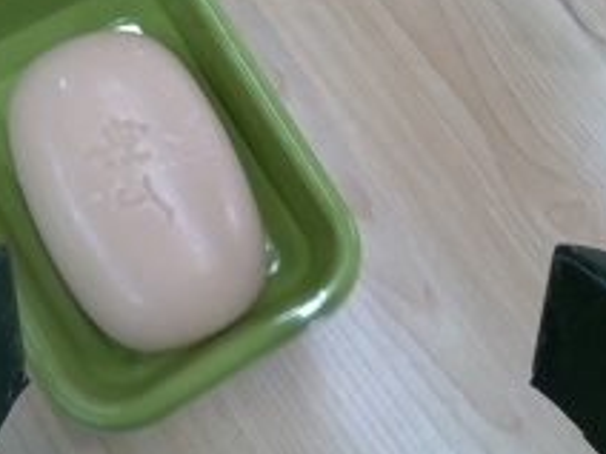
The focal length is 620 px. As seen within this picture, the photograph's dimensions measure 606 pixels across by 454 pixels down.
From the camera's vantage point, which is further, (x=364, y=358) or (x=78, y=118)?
(x=364, y=358)

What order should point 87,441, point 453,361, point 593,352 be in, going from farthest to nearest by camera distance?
point 453,361 → point 87,441 → point 593,352

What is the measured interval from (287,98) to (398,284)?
0.071m

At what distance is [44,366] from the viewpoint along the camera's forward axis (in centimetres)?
14.8

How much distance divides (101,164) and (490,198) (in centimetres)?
12.8

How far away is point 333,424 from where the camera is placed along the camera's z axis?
0.191 m

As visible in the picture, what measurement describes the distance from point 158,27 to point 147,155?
0.050 metres

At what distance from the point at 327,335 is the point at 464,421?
0.167 ft

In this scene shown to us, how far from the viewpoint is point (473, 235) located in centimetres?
21.1

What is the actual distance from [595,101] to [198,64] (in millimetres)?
140

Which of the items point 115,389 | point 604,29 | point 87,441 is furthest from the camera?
point 604,29

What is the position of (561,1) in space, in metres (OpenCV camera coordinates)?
(0.092, -0.081, 0.235)

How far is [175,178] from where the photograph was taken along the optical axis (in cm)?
15.9

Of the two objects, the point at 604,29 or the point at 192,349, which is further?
the point at 604,29

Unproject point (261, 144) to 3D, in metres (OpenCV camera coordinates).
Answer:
(-0.012, -0.023, 0.178)

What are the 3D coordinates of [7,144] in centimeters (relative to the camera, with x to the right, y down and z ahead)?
(-8.9, -2.5, 18.1)

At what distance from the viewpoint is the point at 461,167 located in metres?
0.215

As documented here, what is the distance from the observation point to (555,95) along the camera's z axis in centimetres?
22.6

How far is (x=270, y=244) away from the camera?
18.3 centimetres

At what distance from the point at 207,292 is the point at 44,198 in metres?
0.049

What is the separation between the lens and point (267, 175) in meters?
0.182

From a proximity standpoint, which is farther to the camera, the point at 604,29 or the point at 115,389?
the point at 604,29

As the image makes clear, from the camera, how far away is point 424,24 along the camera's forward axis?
0.224 metres
